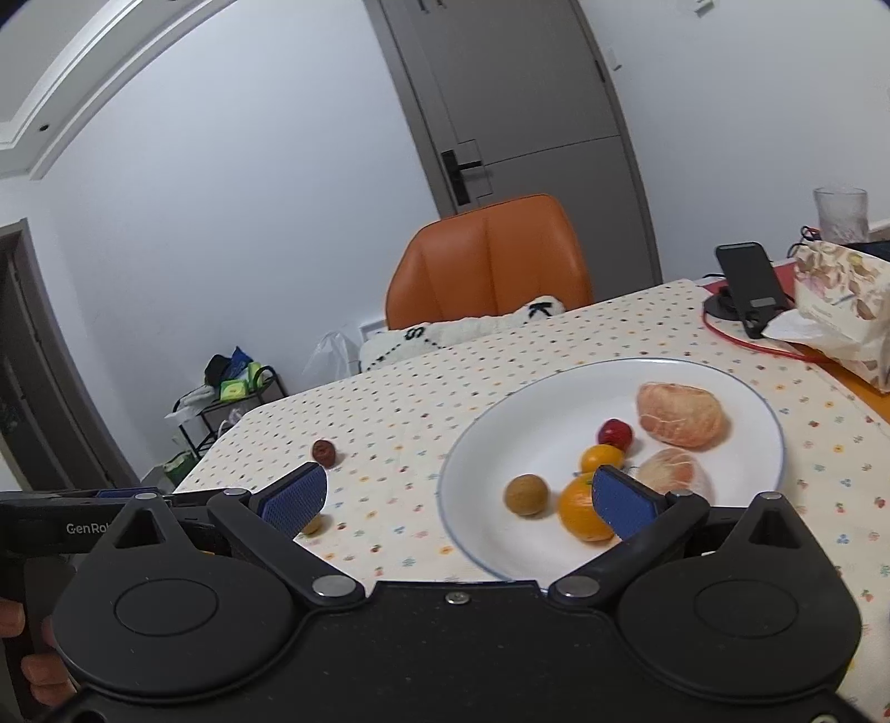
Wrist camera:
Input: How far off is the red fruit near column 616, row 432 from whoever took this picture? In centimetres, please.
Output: approximately 25 centimetres
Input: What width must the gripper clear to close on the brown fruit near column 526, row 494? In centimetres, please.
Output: approximately 3 centimetres
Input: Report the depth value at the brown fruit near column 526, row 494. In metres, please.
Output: approximately 0.23 metres
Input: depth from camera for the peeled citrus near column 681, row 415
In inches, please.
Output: approximately 9 inches
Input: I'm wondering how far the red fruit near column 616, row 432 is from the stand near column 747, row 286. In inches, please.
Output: approximately 10 inches
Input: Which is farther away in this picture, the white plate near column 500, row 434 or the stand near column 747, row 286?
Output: the stand
